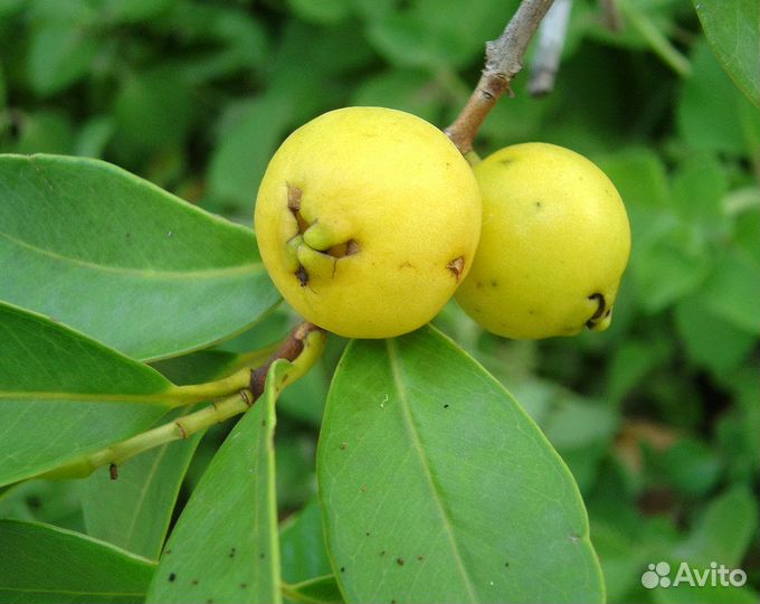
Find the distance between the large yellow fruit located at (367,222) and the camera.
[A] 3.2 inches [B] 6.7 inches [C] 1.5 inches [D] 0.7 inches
[B] 6.7 inches
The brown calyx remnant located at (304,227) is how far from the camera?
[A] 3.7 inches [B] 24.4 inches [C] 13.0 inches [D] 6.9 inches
[D] 6.9 inches
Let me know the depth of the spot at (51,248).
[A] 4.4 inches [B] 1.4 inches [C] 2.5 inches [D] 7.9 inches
[D] 7.9 inches
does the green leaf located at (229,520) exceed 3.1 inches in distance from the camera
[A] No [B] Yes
[B] Yes
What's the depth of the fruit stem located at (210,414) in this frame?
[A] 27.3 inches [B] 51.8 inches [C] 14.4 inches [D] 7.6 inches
[D] 7.6 inches
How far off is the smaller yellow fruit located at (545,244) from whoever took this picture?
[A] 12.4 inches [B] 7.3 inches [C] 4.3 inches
[B] 7.3 inches
